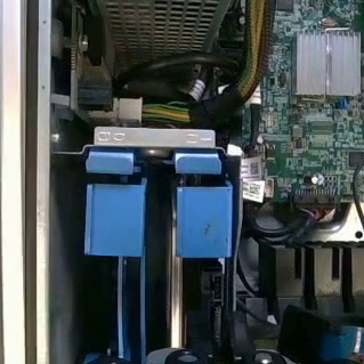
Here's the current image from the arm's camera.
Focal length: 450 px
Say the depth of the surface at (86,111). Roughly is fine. 19 cm.
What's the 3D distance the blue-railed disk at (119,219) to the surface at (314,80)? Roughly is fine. 19 cm.
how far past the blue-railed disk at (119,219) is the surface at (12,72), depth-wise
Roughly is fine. 15 cm.
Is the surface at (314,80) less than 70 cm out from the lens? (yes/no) Yes.
